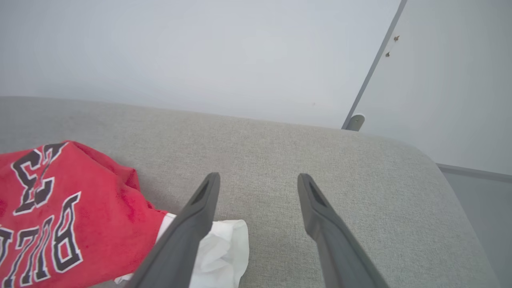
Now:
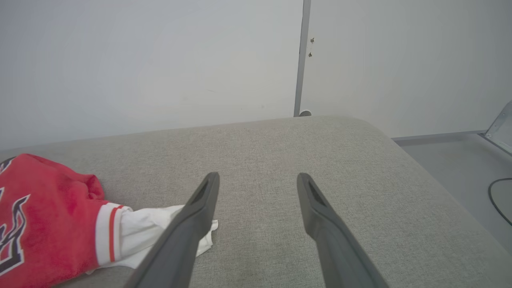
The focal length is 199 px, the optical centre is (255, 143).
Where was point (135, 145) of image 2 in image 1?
[174, 133]
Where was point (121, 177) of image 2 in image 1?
[157, 174]
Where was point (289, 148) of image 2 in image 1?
[337, 181]
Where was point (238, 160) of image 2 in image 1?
[278, 184]
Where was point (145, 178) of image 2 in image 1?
[181, 182]
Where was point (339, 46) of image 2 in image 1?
[426, 51]
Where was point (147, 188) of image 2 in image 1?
[182, 195]
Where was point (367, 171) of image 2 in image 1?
[421, 237]
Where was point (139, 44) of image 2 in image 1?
[194, 11]
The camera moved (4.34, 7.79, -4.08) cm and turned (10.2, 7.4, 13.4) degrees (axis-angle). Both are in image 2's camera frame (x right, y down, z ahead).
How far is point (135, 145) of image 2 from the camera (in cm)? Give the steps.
Same point in image 1: (174, 133)
Lens distortion: small
Corrected for the turn = (174, 133) rotated by (-10.2, -7.4, -13.4) degrees = (145, 193)
Disparity in y = 193 − 145 = 48 px
Pixels from centre = 193 − 143 = 50 px
Depth = (focal length × move down − pixels from centre × move ahead) ÷ disparity = (199 × 7.79 − 50 × (-4.08)) ÷ 48 = (1550.21 − (-204)) ÷ 48 = 1754.21 ÷ 48 = 36.5 cm
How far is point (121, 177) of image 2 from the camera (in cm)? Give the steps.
Same point in image 1: (157, 174)
Lens distortion: small
Corrected for the turn = (157, 174) rotated by (-10.2, -7.4, -13.4) degrees = (132, 244)
Disparity in y = 244 − 177 = 67 px
Pixels from centre = 244 − 143 = 101 px
Depth = (focal length × move down − pixels from centre × move ahead) ÷ disparity = (199 × 7.79 − 101 × (-4.08)) ÷ 67 = (1550.21 − (-412.08)) ÷ 67 = 1962.29 ÷ 67 = 29.3 cm
